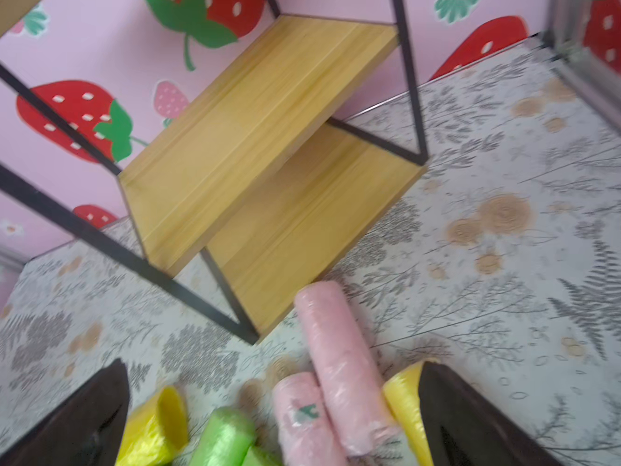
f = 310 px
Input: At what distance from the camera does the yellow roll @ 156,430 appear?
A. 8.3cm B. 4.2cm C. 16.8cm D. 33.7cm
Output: D
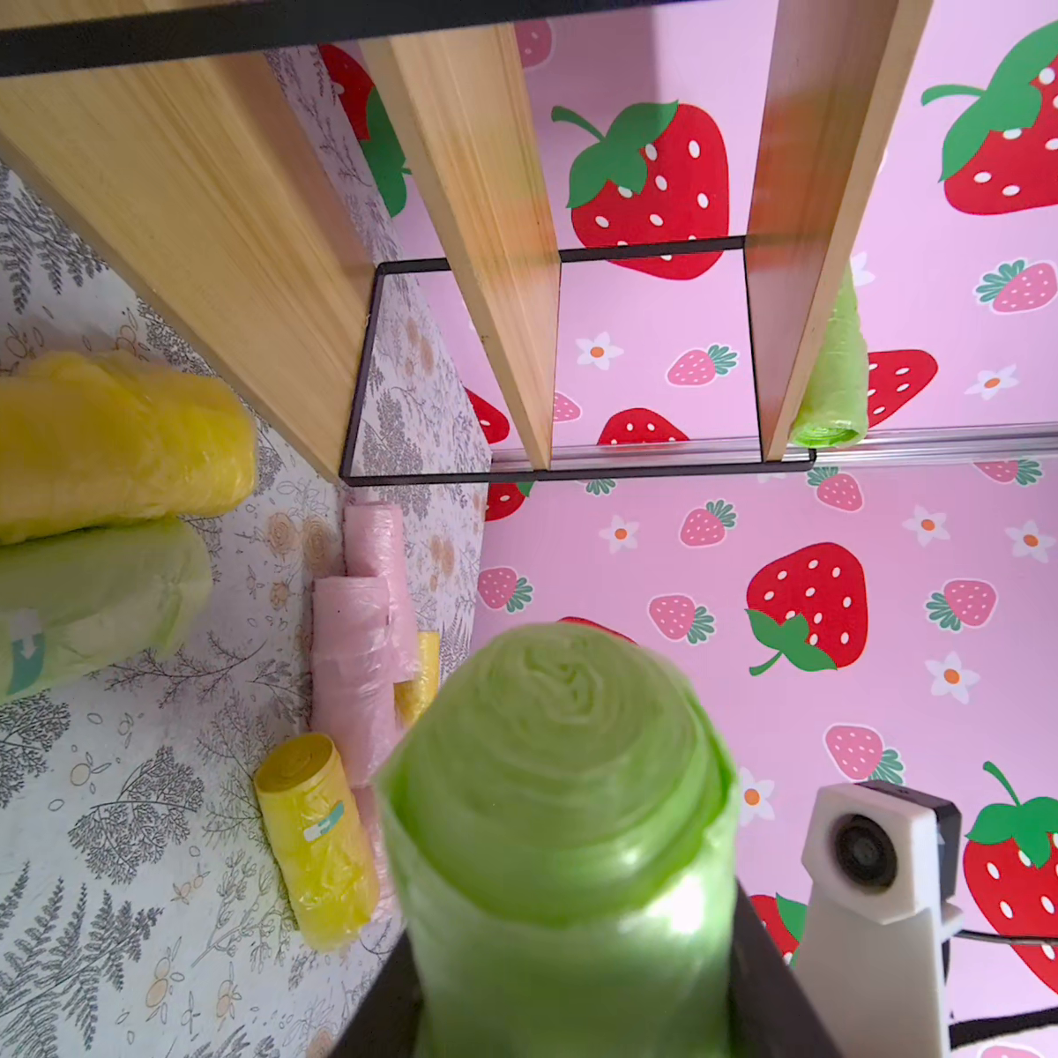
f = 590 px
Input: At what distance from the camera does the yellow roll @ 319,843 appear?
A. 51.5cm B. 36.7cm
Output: B
